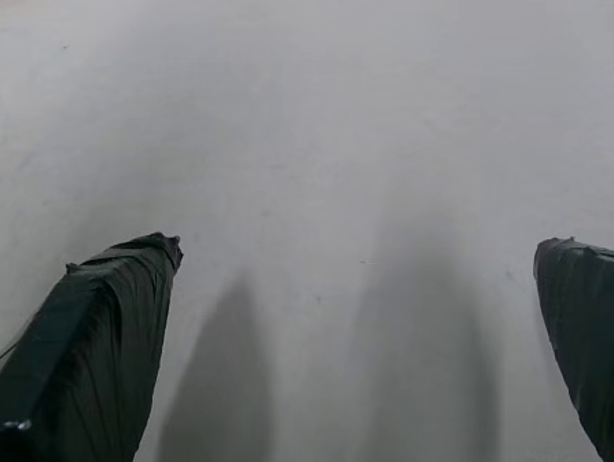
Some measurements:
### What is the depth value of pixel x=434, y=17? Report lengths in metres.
Roughly 0.221 metres.

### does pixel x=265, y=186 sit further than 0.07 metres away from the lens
Yes

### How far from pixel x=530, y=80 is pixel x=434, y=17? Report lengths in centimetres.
About 5.3 centimetres, straight-line.

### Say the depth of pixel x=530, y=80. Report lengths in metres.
Roughly 0.191 metres.

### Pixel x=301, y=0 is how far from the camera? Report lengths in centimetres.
Looks like 22.9 centimetres.

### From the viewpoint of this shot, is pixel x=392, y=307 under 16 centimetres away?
Yes

